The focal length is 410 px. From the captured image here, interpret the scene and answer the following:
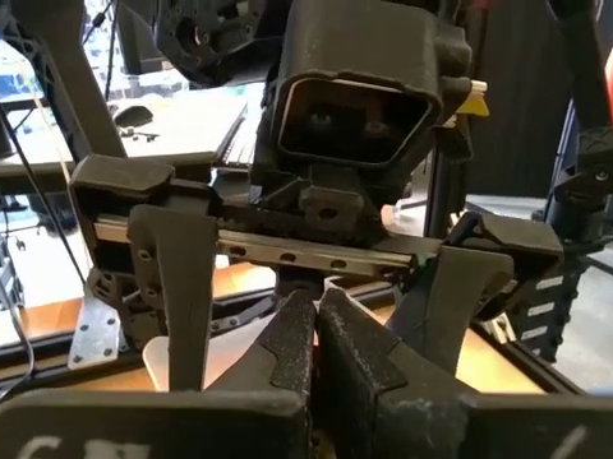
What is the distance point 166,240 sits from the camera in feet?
0.417

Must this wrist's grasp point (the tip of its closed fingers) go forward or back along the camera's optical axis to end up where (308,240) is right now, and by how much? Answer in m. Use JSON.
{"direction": "forward", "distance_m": 0.052}

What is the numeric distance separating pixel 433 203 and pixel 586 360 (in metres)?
1.300

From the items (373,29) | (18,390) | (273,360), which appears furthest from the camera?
(18,390)

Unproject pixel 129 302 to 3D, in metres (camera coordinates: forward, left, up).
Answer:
(0.388, 0.172, -0.072)

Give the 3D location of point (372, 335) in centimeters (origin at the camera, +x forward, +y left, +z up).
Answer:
(7.8, -1.2, -2.0)

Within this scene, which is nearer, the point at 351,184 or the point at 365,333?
the point at 365,333

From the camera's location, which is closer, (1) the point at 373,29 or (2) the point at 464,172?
(1) the point at 373,29

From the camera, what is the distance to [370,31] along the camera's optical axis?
0.118m

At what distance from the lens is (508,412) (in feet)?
0.119

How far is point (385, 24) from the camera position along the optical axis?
0.119m

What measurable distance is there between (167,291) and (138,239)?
21mm

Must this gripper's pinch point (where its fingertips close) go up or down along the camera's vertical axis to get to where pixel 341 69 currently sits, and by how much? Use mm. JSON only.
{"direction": "up", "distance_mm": 63}

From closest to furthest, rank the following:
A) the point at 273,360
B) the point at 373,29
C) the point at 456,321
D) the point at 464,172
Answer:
1. the point at 273,360
2. the point at 373,29
3. the point at 456,321
4. the point at 464,172

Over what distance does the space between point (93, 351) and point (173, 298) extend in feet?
1.118

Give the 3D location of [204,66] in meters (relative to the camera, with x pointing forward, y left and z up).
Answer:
(0.222, 0.056, 0.089)

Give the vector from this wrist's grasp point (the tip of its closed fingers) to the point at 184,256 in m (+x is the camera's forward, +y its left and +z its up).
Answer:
(0.018, 0.039, 0.011)

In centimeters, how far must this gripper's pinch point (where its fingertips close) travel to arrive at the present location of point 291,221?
5.2

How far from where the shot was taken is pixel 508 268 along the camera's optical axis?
0.150m

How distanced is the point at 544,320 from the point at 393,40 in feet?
2.123

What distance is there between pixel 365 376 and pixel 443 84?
0.094m

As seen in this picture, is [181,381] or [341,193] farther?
[341,193]

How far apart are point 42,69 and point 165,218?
31.2 cm

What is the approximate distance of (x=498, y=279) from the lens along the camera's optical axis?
153 mm

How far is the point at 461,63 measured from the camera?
0.125 meters

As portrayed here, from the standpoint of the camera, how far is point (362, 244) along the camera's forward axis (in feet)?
0.538

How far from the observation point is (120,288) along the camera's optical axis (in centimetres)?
38.2
